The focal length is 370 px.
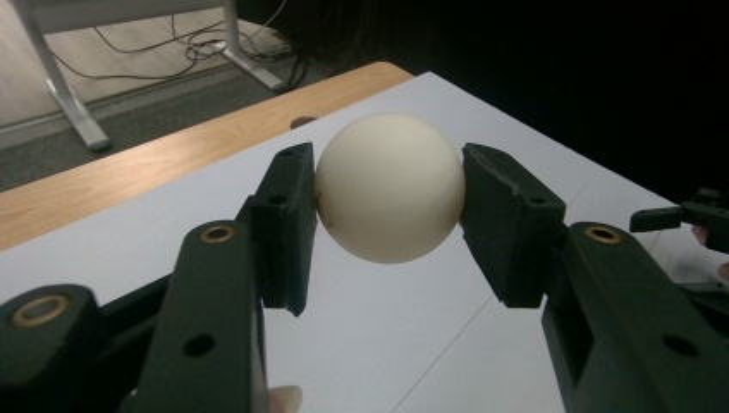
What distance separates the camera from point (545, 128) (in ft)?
3.950

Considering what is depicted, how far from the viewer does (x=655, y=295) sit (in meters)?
0.060

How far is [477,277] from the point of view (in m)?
0.349

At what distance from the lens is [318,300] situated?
310 mm

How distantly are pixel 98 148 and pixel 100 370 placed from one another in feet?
5.258

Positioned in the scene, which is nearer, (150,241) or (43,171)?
(150,241)

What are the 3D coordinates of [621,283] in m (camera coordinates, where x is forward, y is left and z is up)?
(0.063, -0.044, -0.013)

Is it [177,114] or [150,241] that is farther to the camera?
[177,114]

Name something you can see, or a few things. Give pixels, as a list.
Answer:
- cream-white ball (391, 183)

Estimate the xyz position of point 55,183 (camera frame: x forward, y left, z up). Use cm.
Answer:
(38.5, 32.1, 2.4)

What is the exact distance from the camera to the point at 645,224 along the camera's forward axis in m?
0.355

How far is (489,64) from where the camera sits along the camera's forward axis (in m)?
1.307

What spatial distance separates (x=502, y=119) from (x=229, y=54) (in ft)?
5.878

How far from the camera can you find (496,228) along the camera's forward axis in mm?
90

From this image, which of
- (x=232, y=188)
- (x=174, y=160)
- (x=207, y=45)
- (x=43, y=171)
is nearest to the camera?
(x=232, y=188)

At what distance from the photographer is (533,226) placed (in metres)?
0.080

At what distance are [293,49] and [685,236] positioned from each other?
82.49 inches

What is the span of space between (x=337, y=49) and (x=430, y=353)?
1773 millimetres
